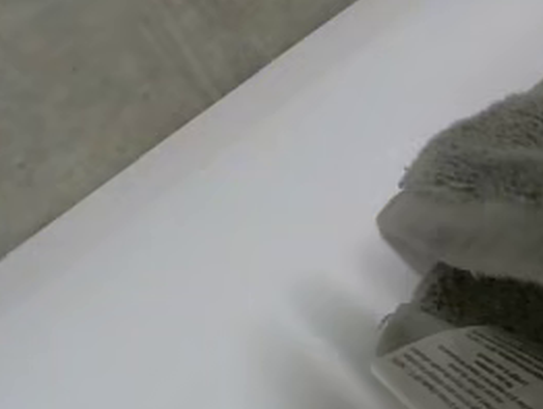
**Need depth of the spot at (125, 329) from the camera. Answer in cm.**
About 39.0 cm

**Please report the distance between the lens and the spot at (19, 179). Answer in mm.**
About 677 mm

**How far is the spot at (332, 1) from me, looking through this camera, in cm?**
About 71.5 cm

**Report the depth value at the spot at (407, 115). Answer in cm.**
About 44.0 cm

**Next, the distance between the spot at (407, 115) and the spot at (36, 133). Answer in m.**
About 0.346 m

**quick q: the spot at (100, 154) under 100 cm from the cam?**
Yes

